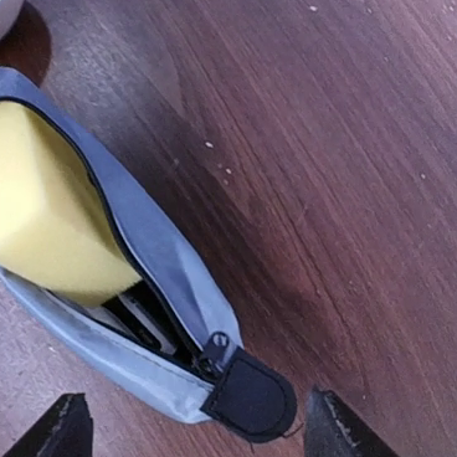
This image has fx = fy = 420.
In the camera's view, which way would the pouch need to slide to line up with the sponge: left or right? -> left
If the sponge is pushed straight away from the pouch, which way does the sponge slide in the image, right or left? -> left
